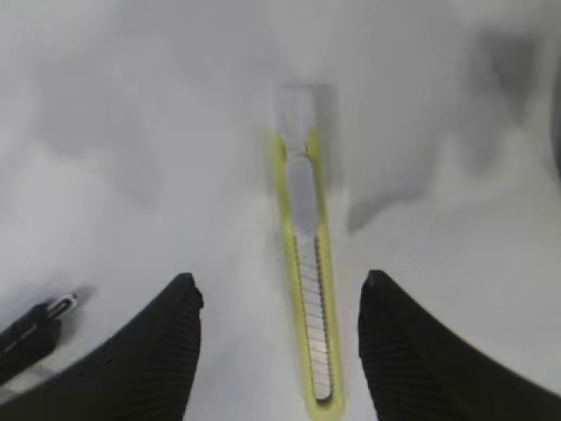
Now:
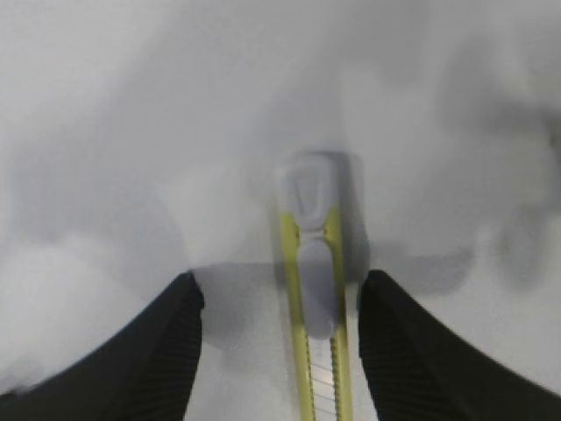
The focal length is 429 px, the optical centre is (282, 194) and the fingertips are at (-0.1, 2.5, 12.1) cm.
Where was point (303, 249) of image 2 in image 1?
[289, 164]
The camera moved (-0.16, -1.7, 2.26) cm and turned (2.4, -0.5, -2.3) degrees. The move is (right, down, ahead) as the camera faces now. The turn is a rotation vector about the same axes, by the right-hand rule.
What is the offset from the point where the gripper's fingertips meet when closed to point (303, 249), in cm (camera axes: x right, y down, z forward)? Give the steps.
In image 1: (289, 164)
Lens distortion: small
Without the rotation = (289, 164) rotated by (-2.4, 0.5, 2.3) degrees = (294, 182)
Parallax in y = 182 - 249 = -67 px
Pixels from centre = 182 - 194 = -12 px
Depth = (focal length · move down - pixels from centre · move ahead) / parallax = (429 · (-1.7) - (-12) · 2.26) / (-67) = (-729.3 - (-27.12)) / (-67) = -702.18 / (-67) = 10.5 cm
Right of the camera = (x - centre x) · depth / focal length = (303 - 282) · 10.5 / 429 = 0.5 cm
Down from the camera = (y - centre y) · depth / focal length = (249 - 194) · 10.5 / 429 = 1.3 cm
Offset = (right, down, depth) - fingertips = (0.5, 1.3, 10.5) - (-0.1, 2.5, 12.1) = (0.6, -1.2, -1.6) cm
Between the fingers? maybe
